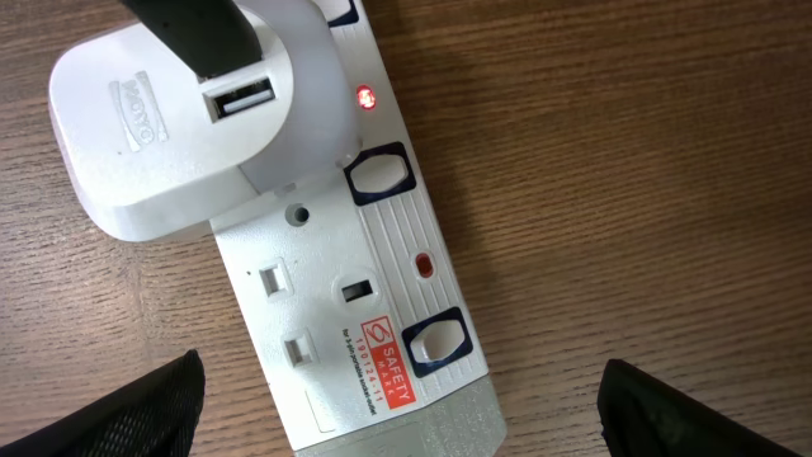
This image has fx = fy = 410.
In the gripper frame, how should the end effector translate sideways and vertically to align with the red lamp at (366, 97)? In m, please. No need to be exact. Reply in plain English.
The alignment correction needed for the red lamp at (366, 97) in the gripper's frame is 0.01 m to the left and 0.06 m up.
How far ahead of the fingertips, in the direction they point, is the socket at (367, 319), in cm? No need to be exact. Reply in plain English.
The approach-axis offset between the TCP and the socket at (367, 319) is 3 cm.
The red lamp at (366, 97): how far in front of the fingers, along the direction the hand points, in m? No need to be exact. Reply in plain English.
The fingertips would draw level with the red lamp at (366, 97) after a forward move of 0.05 m.
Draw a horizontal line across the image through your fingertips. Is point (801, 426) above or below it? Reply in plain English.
Point (801, 426) appears below the fingertips in the image.
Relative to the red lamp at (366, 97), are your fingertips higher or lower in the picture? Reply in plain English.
In the picture, the fingertips appear lower than the red lamp at (366, 97).
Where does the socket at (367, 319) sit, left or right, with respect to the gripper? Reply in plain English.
To center on the socket at (367, 319), the arm must translate left.
